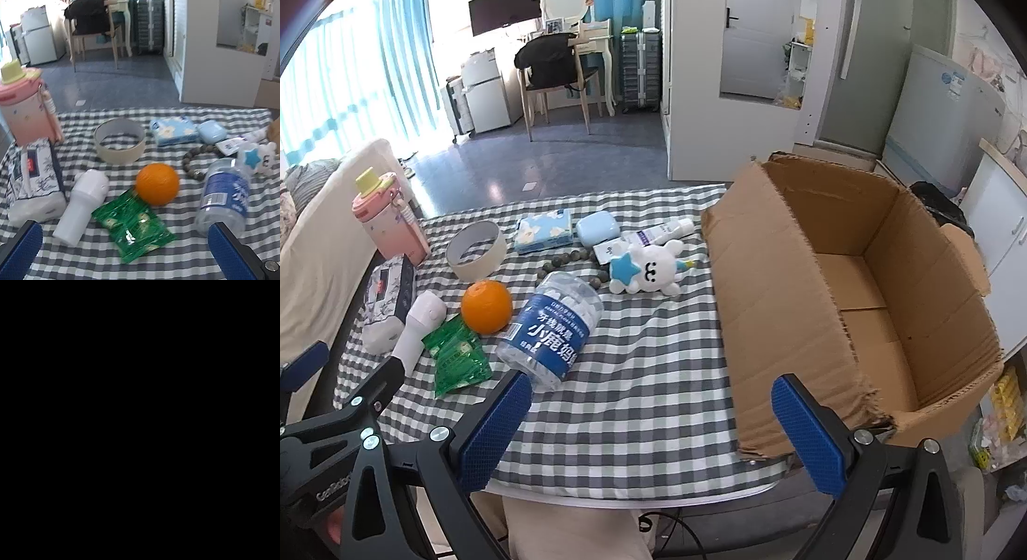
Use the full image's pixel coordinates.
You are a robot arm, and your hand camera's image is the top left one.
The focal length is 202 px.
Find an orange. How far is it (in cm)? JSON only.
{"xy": [157, 183], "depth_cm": 23.2}
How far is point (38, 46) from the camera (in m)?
2.028
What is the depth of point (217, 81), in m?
1.171
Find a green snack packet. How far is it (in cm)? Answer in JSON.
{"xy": [134, 224], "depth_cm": 22.6}
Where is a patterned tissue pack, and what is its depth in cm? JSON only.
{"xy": [35, 182], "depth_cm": 23.5}
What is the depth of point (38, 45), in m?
2.012
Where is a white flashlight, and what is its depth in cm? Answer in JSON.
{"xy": [84, 205], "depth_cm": 23.1}
